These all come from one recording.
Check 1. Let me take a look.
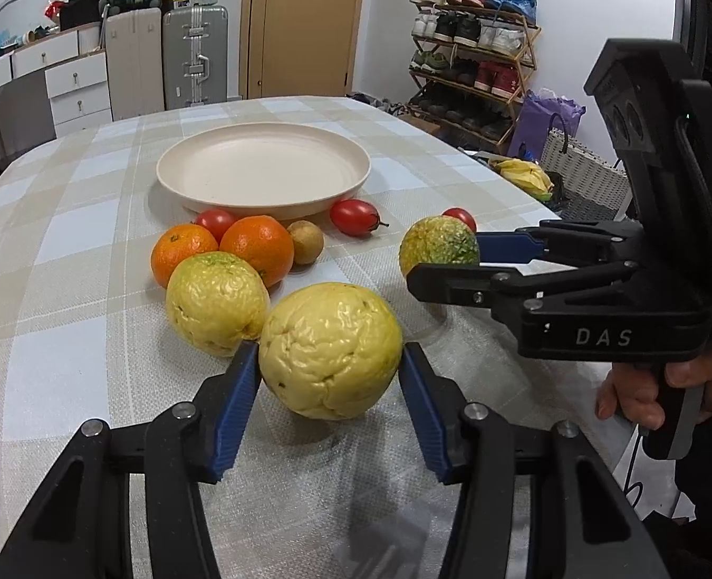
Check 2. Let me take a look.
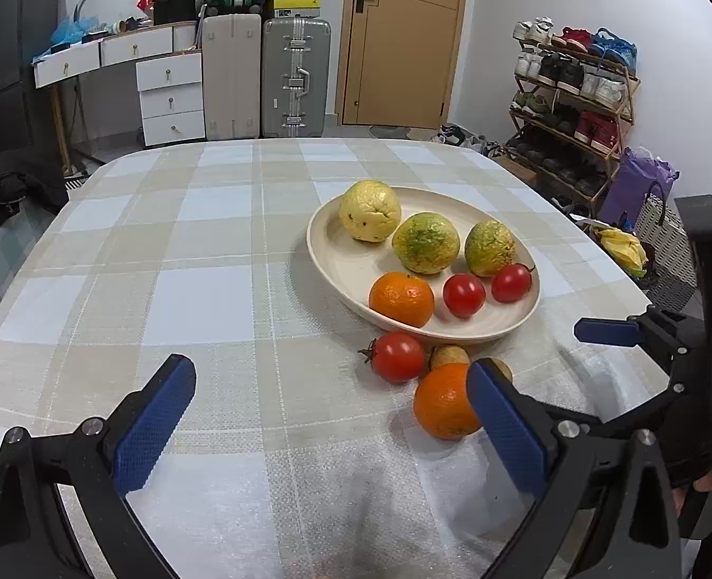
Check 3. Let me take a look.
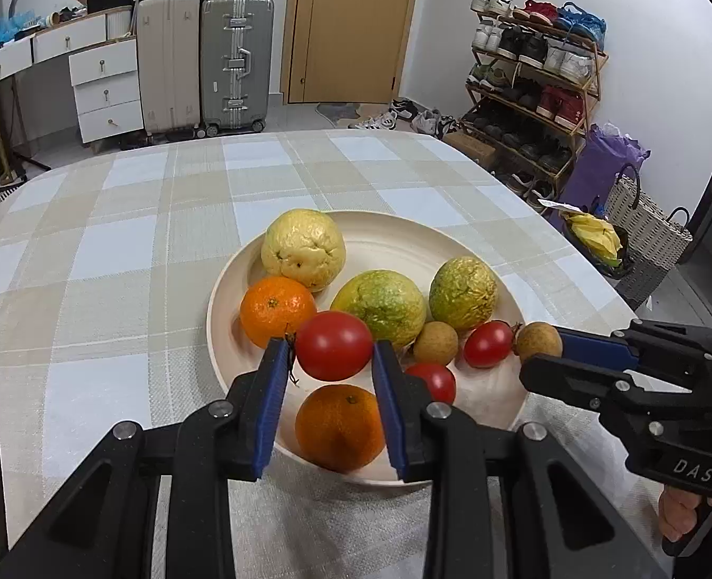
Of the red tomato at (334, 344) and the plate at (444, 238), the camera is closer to the red tomato.
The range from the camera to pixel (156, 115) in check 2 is 49 inches.
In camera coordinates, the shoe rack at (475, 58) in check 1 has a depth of 51 inches.
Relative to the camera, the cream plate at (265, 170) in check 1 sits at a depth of 11 inches.
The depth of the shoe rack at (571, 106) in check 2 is 46 inches.
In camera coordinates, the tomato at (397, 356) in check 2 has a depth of 7 inches.
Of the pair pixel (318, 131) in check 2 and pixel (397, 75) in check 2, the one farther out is pixel (397, 75) in check 2.
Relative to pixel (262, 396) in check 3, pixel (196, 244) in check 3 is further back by 6 inches.
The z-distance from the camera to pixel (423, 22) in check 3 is 69 inches.
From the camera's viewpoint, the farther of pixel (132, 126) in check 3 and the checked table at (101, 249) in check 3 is pixel (132, 126) in check 3.
